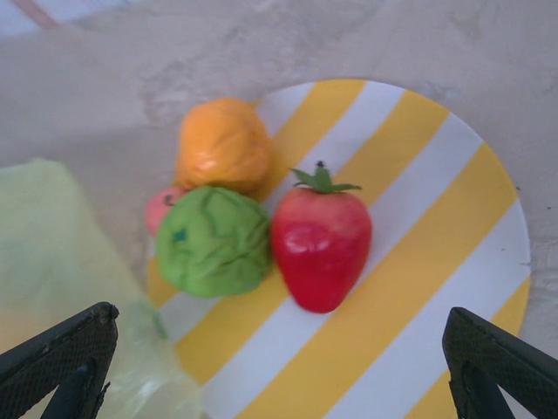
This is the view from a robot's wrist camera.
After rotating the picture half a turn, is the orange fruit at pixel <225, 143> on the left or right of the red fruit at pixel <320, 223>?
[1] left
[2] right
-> 2
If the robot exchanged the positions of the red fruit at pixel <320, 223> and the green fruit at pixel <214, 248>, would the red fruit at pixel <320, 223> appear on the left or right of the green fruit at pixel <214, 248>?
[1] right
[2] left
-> 2
